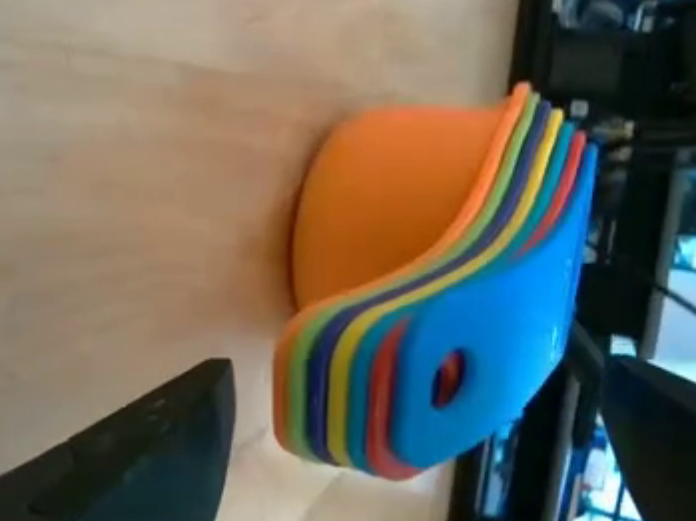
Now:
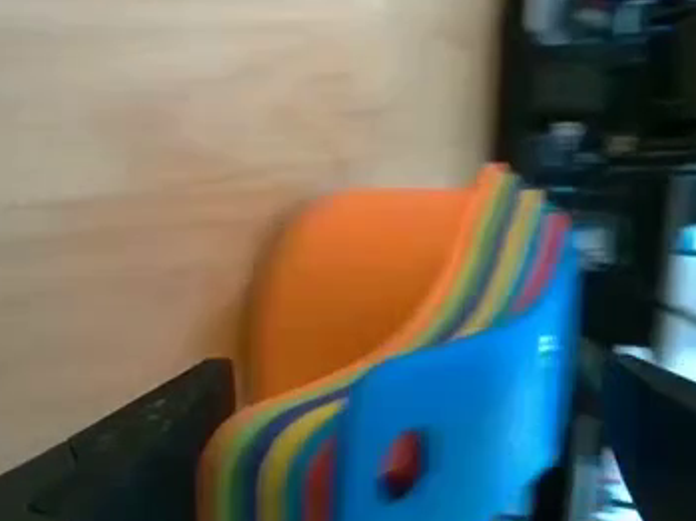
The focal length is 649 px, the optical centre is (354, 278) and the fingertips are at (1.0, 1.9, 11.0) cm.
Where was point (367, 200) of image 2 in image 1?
[402, 118]
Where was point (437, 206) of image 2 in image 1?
[468, 125]
